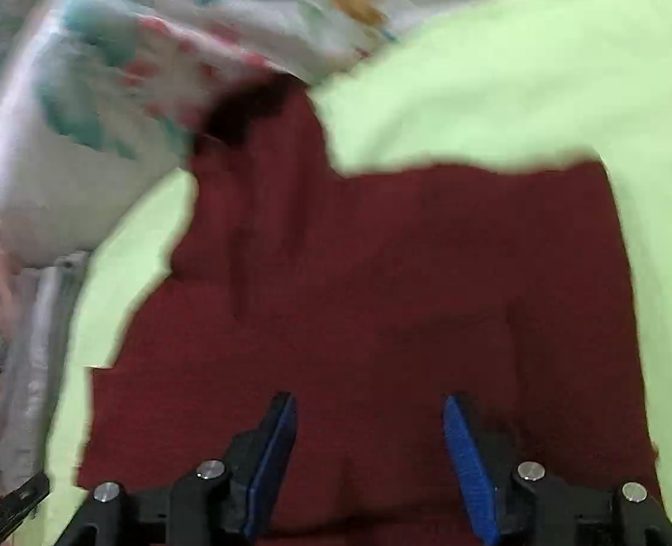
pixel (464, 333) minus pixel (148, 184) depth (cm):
-35.8
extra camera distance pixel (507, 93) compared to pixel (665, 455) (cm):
15.4
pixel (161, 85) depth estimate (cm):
40.0
